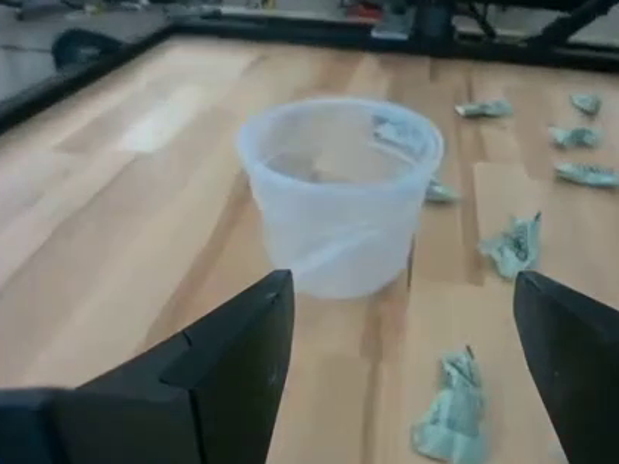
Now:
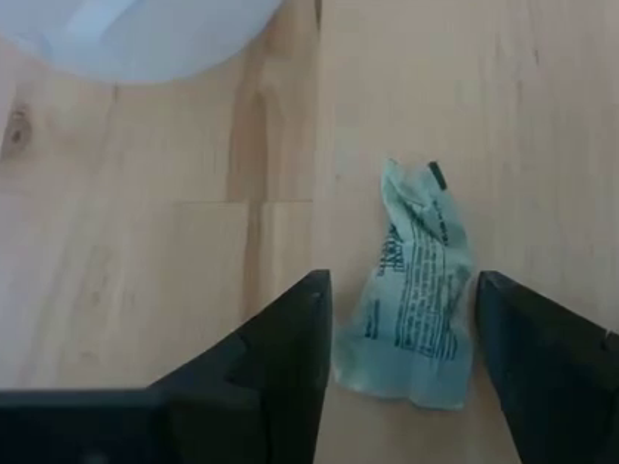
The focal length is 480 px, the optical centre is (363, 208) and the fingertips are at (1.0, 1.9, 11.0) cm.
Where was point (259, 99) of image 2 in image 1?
[377, 318]
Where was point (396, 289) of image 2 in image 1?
[449, 399]
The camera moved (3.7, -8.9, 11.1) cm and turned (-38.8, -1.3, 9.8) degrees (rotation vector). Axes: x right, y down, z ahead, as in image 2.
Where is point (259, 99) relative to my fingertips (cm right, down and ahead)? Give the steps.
In image 1: (377, 318)
Lens distortion: small
Without the rotation = (377, 318) rotated by (38.8, 1.3, -9.8) degrees = (380, -29)
Disparity in y = -29 - 99 = -128 px
Pixels from centre = -29 - 208 = -237 px
Depth = (focal length * move down - pixels from centre * move ahead) / disparity = (480 * (-8.9) - (-237) * 11.1) / (-128) = (-4272 - (-2630.7)) / (-128) = -1641.3 / (-128) = 12.8 cm
Right of the camera = (x - centre x) * depth / focal length = (259 - 363) * 12.8 / 480 = -2.8 cm
Down from the camera = (y - centre y) * depth / focal length = (99 - 208) * 12.8 / 480 = -2.9 cm
Offset = (right, down, depth) - fingertips = (-2.8, -2.9, 12.8) - (1.0, 1.9, 11.0) = (-3.8, -4.8, 1.8) cm
Between the fingers? no
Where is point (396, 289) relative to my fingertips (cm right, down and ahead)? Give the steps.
In image 1: (449, 399)
Lens distortion: small
Without the rotation = (449, 399) rotated by (38.8, 1.3, -9.8) degrees = (461, 43)
Disparity in y = 43 - 289 = -246 px
Pixels from centre = 43 - 208 = -165 px
Depth = (focal length * move down - pixels from centre * move ahead) / disparity = (480 * (-8.9) - (-165) * 11.1) / (-246) = (-4272 - (-1831.5)) / (-246) = -2440.5 / (-246) = 9.9 cm
Right of the camera = (x - centre x) * depth / focal length = (396 - 363) * 9.9 / 480 = 0.7 cm
Down from the camera = (y - centre y) * depth / focal length = (289 - 208) * 9.9 / 480 = 1.7 cm
Offset = (right, down, depth) - fingertips = (0.7, 1.7, 9.9) - (1.0, 1.9, 11.0) = (-0.3, -0.2, -1.1) cm
Between the fingers? yes
